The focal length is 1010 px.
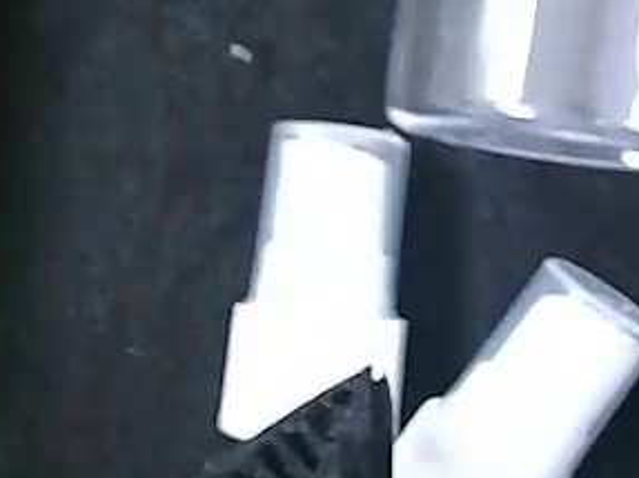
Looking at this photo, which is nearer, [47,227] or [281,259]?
[281,259]

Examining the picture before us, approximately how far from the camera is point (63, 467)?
6.90 inches

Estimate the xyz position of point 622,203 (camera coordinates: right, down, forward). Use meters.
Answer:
(0.041, -0.005, 0.133)

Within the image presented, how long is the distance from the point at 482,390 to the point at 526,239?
0.02 meters

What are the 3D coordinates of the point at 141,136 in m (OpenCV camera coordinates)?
(-0.027, -0.016, 0.164)

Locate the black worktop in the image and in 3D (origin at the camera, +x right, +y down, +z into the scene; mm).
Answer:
[96,85], at (-35, -24, 167)

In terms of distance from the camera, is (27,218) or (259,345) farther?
(27,218)

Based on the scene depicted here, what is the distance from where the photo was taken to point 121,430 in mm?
169

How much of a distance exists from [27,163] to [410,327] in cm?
7.1

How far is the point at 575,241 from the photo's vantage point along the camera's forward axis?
5.37 inches

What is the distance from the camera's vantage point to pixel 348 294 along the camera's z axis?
0.14 metres

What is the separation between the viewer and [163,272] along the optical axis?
0.16 metres

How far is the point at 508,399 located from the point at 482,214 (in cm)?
2.9

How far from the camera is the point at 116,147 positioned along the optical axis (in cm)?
16.6

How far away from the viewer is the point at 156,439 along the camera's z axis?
0.17m

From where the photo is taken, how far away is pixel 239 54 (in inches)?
6.14
